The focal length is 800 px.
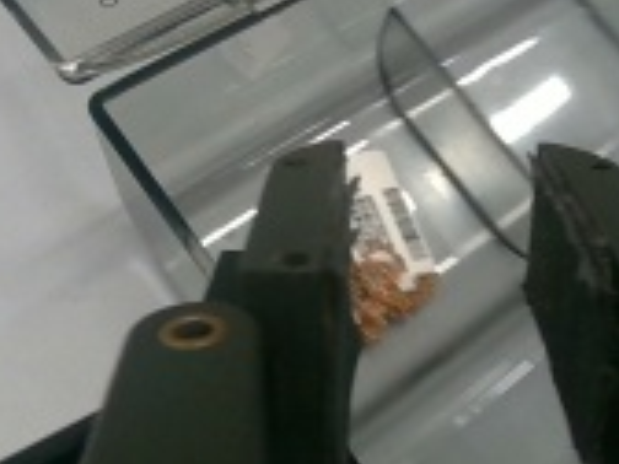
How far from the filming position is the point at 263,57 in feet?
0.467

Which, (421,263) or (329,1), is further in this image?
(421,263)

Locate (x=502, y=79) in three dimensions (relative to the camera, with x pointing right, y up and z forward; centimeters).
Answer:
(4.4, 3.5, 17.9)

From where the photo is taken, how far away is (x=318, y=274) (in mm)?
79

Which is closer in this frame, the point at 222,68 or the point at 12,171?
the point at 222,68

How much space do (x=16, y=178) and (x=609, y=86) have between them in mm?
132

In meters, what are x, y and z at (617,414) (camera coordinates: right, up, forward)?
(0.031, -0.019, 0.079)

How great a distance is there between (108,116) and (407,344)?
0.239ft

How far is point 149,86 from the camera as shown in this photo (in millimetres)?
126

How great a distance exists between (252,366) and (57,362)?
9.0 centimetres

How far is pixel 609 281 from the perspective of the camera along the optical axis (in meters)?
0.078

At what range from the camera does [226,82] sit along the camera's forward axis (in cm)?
14.2

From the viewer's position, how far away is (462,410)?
15.5 centimetres

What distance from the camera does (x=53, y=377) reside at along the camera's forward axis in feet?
0.495

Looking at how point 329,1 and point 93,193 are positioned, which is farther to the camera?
point 93,193

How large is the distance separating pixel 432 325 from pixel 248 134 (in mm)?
53

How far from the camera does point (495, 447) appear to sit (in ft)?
0.502

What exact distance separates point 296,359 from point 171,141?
7.8 centimetres

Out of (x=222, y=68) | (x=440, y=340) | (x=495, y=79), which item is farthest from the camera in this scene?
(x=495, y=79)

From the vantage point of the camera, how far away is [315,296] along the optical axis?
0.258 feet

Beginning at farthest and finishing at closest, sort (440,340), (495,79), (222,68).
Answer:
1. (495,79)
2. (440,340)
3. (222,68)

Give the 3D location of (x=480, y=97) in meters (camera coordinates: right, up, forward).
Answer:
(0.039, 0.030, 0.177)
